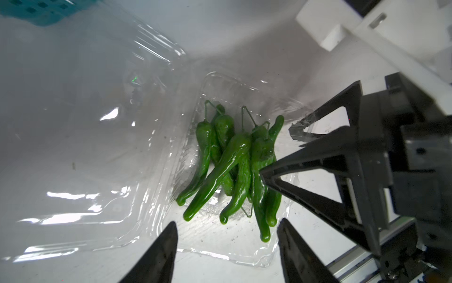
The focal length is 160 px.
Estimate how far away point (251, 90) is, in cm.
20.5
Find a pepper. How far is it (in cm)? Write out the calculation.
Position in the image: (239, 145)
Endpoints: (197, 211), (247, 134)
Apparent size = sqrt((247 - 197)**2 + (211 - 134)**2) = 92 px
Physical size ~ 9.6 cm
Depth = focal length * physical size / apparent size = 160 * 9.6 / 92 = 16.7 cm
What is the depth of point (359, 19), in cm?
7.4
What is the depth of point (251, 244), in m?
0.22
